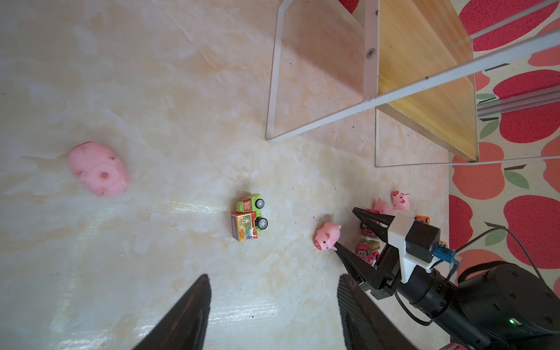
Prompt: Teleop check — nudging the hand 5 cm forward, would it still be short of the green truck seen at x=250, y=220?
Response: yes

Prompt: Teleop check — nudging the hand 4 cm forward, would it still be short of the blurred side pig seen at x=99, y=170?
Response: yes

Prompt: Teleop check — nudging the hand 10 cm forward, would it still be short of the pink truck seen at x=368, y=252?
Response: yes

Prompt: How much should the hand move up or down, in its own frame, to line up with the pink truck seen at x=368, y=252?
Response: The gripper's vertical error to the pink truck seen at x=368, y=252, expressed in its own frame, is 198 mm down.

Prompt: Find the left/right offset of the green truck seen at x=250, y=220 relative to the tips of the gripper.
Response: 30 mm left to line up with the green truck seen at x=250, y=220.

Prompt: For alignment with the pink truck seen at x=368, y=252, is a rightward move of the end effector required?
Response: yes

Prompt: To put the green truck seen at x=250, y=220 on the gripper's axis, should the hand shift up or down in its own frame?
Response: In the tool frame, the vertical direction toward the green truck seen at x=250, y=220 is down.

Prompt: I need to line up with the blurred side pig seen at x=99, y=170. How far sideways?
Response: Roughly 145 mm left for the blurred side pig seen at x=99, y=170.

